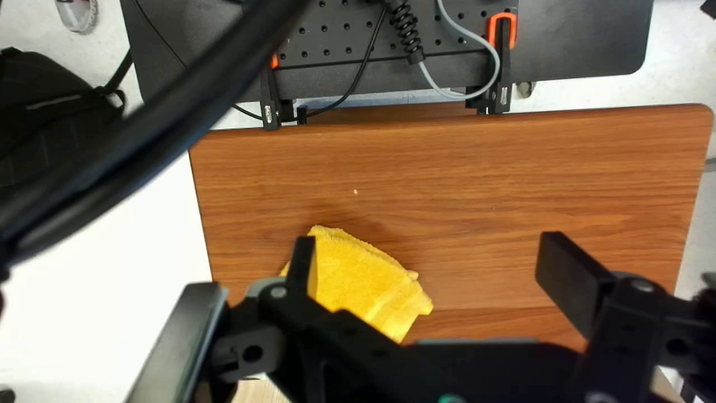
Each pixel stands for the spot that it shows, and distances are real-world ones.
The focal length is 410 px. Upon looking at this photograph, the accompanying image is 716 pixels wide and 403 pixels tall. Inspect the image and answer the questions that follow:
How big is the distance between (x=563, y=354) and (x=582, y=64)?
0.445m

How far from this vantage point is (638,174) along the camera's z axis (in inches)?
18.59

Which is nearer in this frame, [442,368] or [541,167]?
[442,368]

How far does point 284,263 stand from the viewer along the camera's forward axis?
1.698 feet

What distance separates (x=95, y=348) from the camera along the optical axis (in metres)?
1.299

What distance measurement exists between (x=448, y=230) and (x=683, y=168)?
0.274 meters

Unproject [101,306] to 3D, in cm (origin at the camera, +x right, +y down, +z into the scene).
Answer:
(-78.2, 31.2, 124.2)

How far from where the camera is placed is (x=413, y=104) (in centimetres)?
50.0

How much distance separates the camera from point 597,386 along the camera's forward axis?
7.2 cm

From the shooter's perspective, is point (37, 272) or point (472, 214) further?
point (37, 272)

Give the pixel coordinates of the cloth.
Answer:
(363,273)

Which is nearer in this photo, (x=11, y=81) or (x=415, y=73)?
(x=415, y=73)

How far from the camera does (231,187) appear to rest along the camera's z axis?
48.4 centimetres

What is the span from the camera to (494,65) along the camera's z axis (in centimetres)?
44.1

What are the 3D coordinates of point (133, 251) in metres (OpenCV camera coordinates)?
(-0.647, 0.137, 1.170)

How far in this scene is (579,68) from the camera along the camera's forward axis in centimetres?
44.8

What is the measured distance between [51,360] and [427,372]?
5.536 feet

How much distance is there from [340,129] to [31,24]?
42.59 inches
